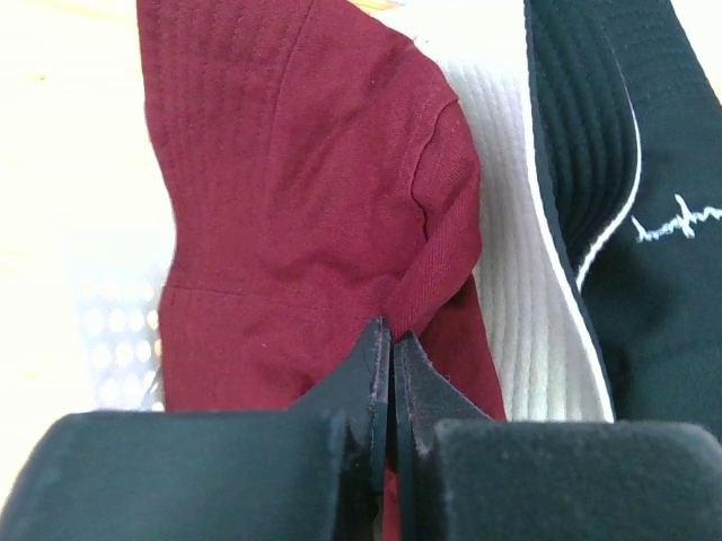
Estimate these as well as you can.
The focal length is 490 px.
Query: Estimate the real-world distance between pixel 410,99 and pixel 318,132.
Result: roughly 3.9 cm
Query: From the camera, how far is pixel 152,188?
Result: roughly 28.3 cm
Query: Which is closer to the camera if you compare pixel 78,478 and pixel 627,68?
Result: pixel 78,478
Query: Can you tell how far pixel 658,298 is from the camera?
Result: roughly 13.0 cm
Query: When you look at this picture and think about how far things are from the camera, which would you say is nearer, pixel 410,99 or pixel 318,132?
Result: pixel 410,99
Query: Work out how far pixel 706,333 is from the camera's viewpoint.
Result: roughly 12.5 cm
